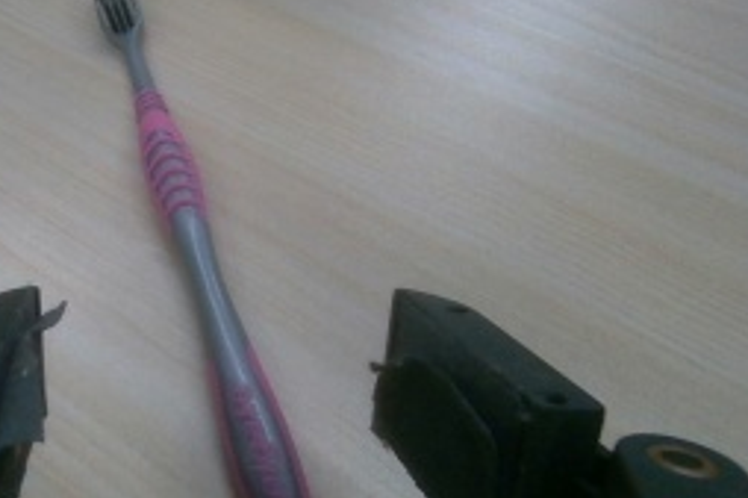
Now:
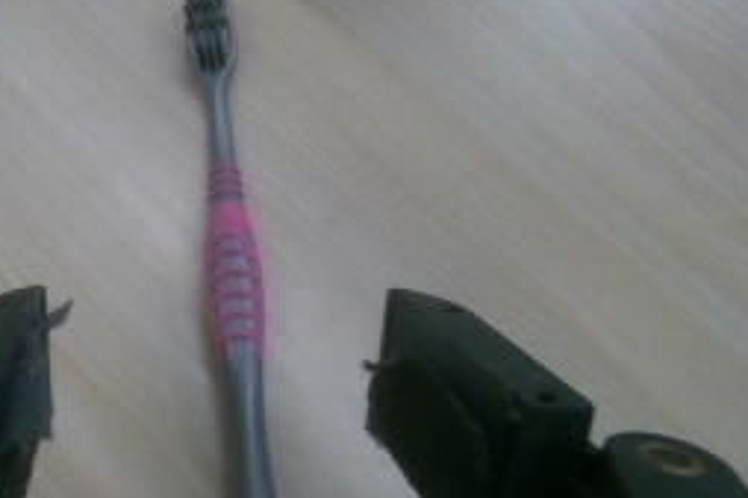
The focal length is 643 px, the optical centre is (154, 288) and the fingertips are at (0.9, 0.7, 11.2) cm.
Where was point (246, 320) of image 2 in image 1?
[189, 202]
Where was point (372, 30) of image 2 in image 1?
out of view
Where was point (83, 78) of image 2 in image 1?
[15, 60]
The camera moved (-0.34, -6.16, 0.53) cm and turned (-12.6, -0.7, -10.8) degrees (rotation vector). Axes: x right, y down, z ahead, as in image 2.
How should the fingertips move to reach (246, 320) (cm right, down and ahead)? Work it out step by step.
Same point in image 1: (189, 202)
Lens distortion: small
Corrected for the turn = (189, 202) rotated by (12.6, 0.7, 10.8) degrees = (229, 61)
Disparity in y = 61 - 320 = -259 px
Pixels from centre = 61 - 288 = -227 px
Depth = (focal length × move down - pixels from centre × move ahead) / disparity = (643 × (-6.16) - (-227) × 0.53) / (-259) = (-3960.88 - (-120.31)) / (-259) = -3840.57 / (-259) = 14.8 cm
Right of the camera = (x - centre x) × depth / focal length = (246 - 154) × 14.8 / 643 = 2.1 cm
Down from the camera = (y - centre y) × depth / focal length = (320 - 288) × 14.8 / 643 = 0.7 cm
Offset = (right, down, depth) - fingertips = (2.1, 0.7, 14.8) - (0.9, 0.7, 11.2) = (1.2, 0.0, 3.6) cm
Between the fingers? no
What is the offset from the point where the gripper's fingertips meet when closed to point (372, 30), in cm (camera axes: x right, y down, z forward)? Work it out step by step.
Same point in image 1: out of view, so can't triangulate
Estimated depth ≈ 17.8 cm
Right of the camera = (x - centre x) × depth / focal length = (372 - 154) × 17.8 / 643 = 6.0 cm
Down from the camera = (y - centre y) × depth / focal length = (30 - 288) × 17.8 / 643 = -7.1 cm
Offset = (right, down, depth) - fingertips = (6.0, -7.1, 17.8) - (0.9, 0.7, 11.2) = (5.1, -7.8, 6.6) cm
Between the fingers? no
